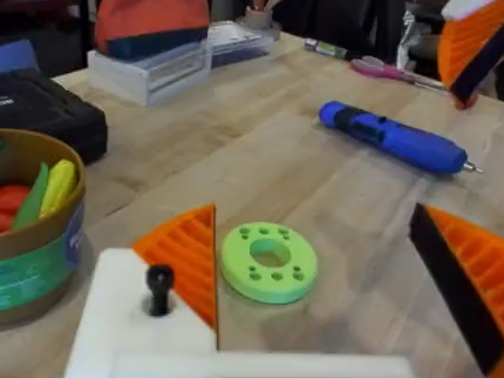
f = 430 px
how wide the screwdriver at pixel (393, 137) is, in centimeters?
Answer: 4.5 cm, roughly.
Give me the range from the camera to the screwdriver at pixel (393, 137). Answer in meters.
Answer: I'd say 0.576 m.
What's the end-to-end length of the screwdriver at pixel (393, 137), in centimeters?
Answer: around 23.2 cm
